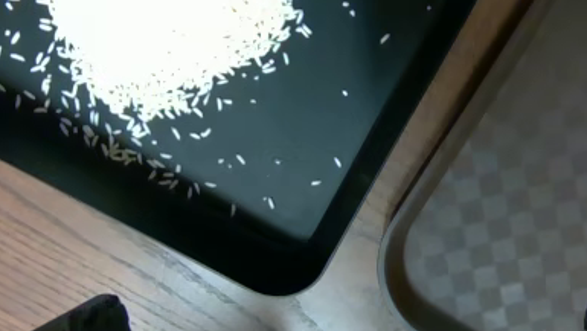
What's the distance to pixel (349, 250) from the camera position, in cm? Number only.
27.0
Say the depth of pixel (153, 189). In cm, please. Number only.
27.5
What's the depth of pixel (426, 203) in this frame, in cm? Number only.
25.7
